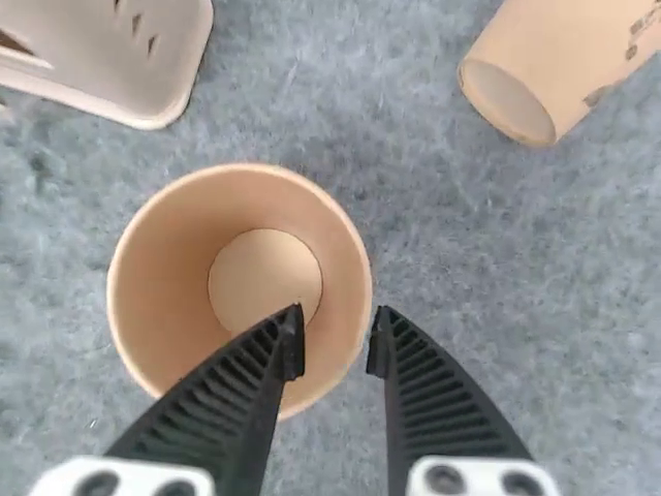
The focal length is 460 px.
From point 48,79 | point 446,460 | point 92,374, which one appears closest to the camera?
point 446,460

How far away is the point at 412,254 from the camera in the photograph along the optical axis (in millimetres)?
225

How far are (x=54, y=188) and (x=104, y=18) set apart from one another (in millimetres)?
97

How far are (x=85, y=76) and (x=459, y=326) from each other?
0.619 ft

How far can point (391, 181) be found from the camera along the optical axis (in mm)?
225

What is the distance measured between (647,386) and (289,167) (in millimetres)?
208

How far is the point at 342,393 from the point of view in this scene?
0.22m

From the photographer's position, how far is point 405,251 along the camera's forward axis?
0.23 meters

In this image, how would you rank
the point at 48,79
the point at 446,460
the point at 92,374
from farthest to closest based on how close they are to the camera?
the point at 92,374 > the point at 48,79 > the point at 446,460

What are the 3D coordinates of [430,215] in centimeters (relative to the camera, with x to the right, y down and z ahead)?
(4.3, -1.6, 22.6)

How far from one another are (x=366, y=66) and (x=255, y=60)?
5.3cm

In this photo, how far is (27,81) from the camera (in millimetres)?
200

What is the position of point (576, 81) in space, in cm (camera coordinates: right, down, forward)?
(9.0, -6.4, 17.9)

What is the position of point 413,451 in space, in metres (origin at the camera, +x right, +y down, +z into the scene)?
(0.013, 0.036, 0.084)

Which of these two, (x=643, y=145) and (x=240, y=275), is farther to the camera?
(x=643, y=145)

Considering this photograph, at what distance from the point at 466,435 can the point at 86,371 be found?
18.7cm

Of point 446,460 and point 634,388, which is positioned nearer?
point 446,460

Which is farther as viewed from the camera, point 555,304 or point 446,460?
point 555,304

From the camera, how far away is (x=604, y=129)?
23.5 centimetres

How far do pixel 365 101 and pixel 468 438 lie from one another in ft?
0.57

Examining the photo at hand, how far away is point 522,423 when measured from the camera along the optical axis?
229 millimetres

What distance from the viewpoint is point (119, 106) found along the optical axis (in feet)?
0.67

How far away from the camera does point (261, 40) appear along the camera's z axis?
0.728 feet
